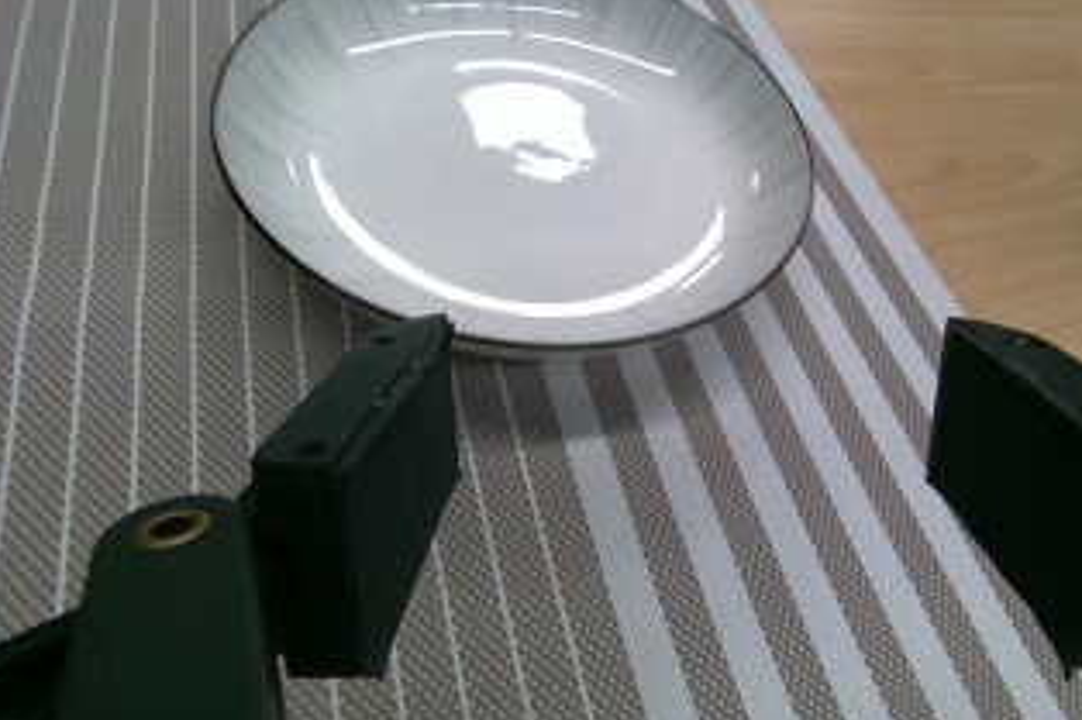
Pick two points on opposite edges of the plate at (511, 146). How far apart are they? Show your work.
True span ≈ 17.4 cm
Edge pixels: (218, 153), (808, 153)
Apparent span = 808 - 218 = 590 px
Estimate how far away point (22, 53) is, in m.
0.241
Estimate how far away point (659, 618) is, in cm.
17.8
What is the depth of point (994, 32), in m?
0.391
